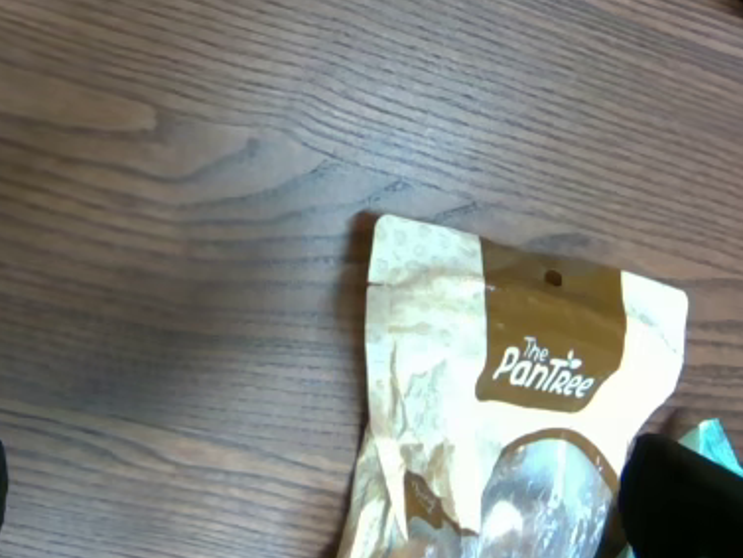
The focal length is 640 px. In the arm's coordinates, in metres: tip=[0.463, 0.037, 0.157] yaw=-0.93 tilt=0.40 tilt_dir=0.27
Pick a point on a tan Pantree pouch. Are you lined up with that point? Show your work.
Tan Pantree pouch: at (527, 344)
Spot straight below the gripper: (239, 287)
Gap right in the image ≈ 0.103 m
Gap up in the image ≈ -0.016 m
Image right, in the arm's axes = (cos(yaw), sin(yaw)) = (cos(-0.93), sin(-0.93)) = (0.598, -0.802)
Image up, in the arm's axes = (-sin(yaw), cos(yaw)) = (0.802, 0.598)
Move = gap right × image right + gap up × image up = 0.103 × (0.598, -0.802) + (-0.016) × (0.802, 0.598) = (0.049, -0.092) m
Goal = tip + move = (0.463, 0.037) + (0.049, -0.092) = (0.512, -0.055) m
Length of the move = √(0.049² + (-0.092)²) = 0.104 m
Lined up (within 0.02 m)? 0.104 ≥ 0.02, so no
